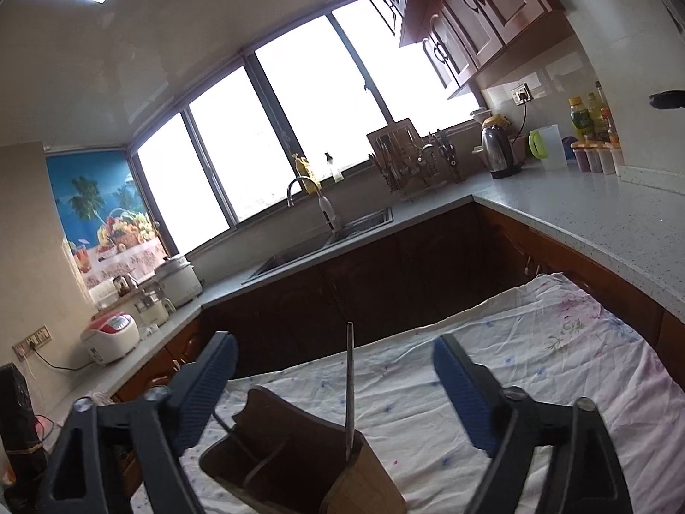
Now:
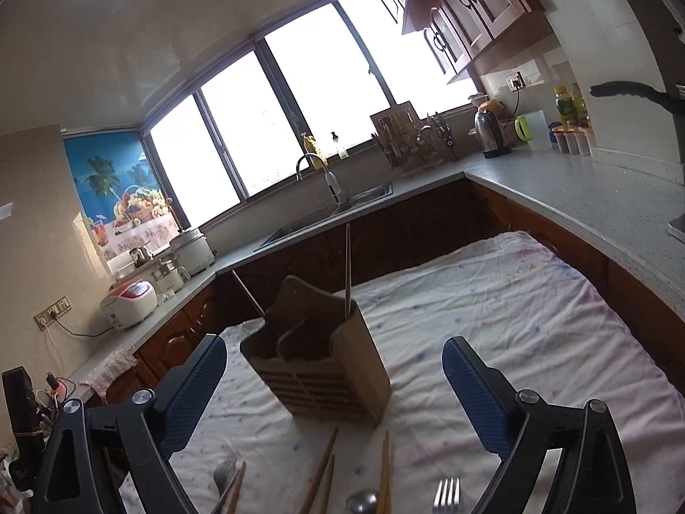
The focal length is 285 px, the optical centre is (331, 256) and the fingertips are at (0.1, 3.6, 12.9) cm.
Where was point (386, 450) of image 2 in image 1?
out of view
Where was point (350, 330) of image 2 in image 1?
[353, 479]
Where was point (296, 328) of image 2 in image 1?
[273, 456]
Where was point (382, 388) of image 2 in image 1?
out of view
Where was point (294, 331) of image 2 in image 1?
[270, 460]
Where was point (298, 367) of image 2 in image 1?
[277, 510]
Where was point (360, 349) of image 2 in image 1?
[366, 491]
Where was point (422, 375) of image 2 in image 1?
[449, 490]
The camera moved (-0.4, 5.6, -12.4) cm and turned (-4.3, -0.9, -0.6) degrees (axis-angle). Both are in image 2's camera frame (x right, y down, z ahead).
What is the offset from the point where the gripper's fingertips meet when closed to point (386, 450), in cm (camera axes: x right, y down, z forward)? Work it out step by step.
Match in image 1: out of view, so can't triangulate
Depth by eye ≈ 23.7 cm
Right of the camera ≈ 5.6 cm
Down from the camera ≈ 19.8 cm
Offset = (right, down, depth) − fingertips = (5.6, 19.8, 23.7) − (0.1, 3.6, 12.9) = (5.5, 16.2, 10.8) cm
Is that point where the fingertips would close? no
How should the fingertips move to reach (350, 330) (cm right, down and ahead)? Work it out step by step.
Match in image 1: (353, 479)
Lens distortion: too large to triangulate
Depth by eye ≈ 26.9 cm
Right of the camera ≈ 1.9 cm
Down from the camera ≈ 7.1 cm
Offset = (right, down, depth) − fingertips = (1.9, 7.1, 26.9) − (0.1, 3.6, 12.9) = (1.8, 3.5, 14.0) cm
Is that point where the fingertips would close? no
